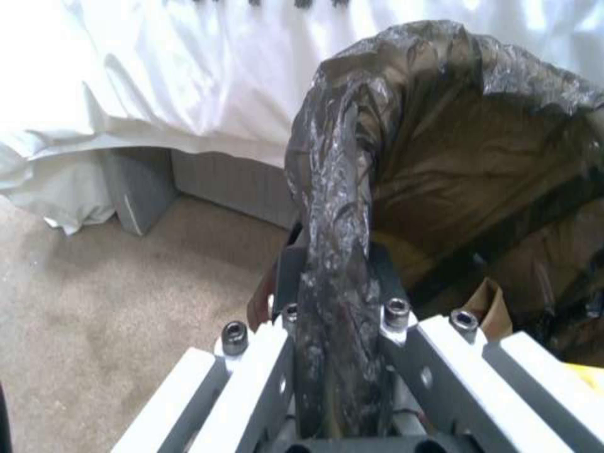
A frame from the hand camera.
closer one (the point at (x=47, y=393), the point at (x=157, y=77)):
the point at (x=157, y=77)
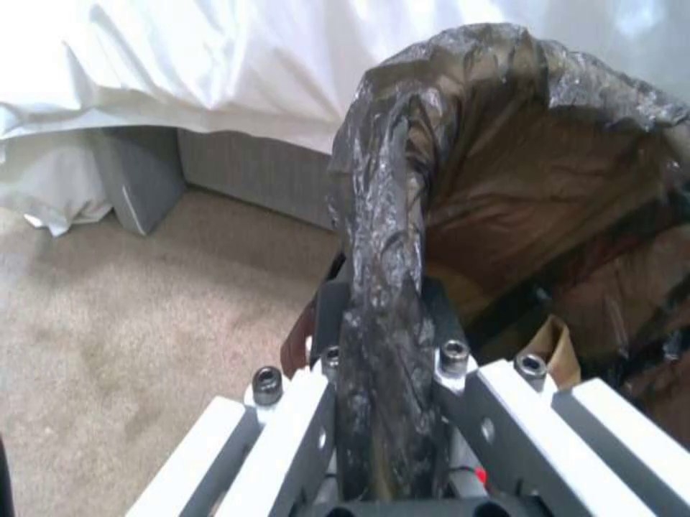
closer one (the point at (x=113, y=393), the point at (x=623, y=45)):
the point at (x=623, y=45)
